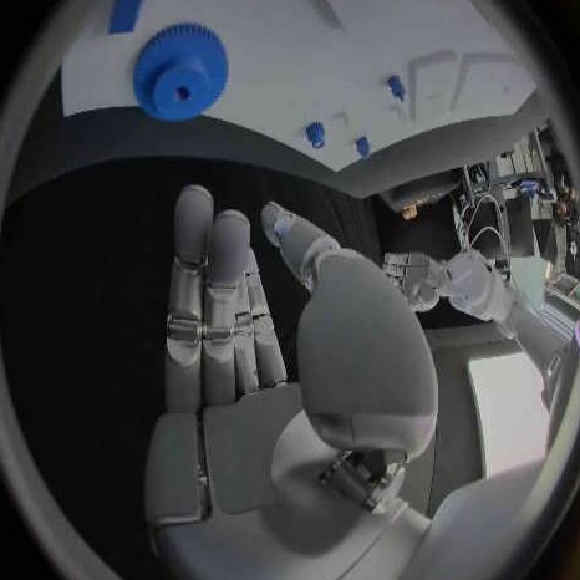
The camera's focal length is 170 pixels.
[request] Who is nearer to the camera, the spot at pixel (290,162) or the spot at pixel (361,169)?
[reply] The spot at pixel (290,162).
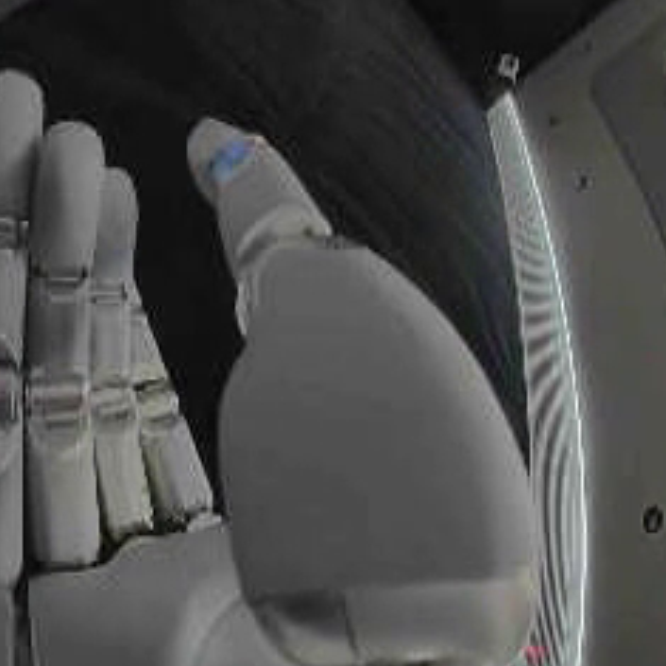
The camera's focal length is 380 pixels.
[request] Who is nearer to the camera, the spot at pixel (494,120) or the spot at pixel (551,369)?
[reply] The spot at pixel (551,369).
